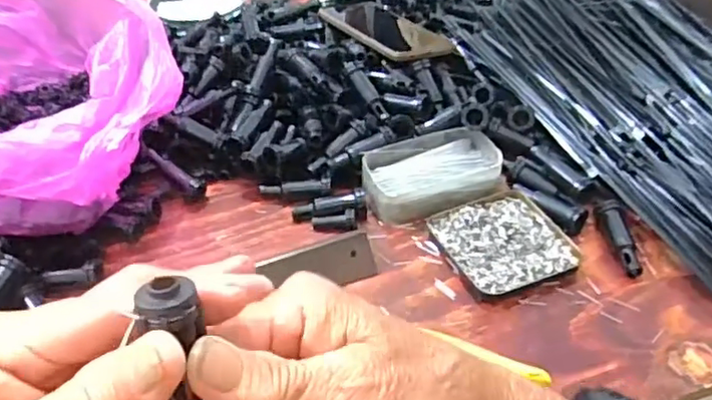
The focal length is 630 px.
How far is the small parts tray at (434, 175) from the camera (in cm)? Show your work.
Opposite edges: (365, 193), (502, 153)
True size across the line of sight ≈ 12.8 cm
Apparent size = √((502 - 365)² + (193 - 153)²) = 143 px
Depth = focal length · true size / apparent size = 630 · 12.8 / 143 = 56.4 cm
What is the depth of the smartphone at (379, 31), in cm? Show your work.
Opposite edges: (318, 12), (455, 51)
True size across the line of sight ≈ 15.9 cm
Apparent size = √((455 - 318)² + (51 - 12)²) = 142 px
Depth = focal length · true size / apparent size = 630 · 15.9 / 142 = 70.5 cm
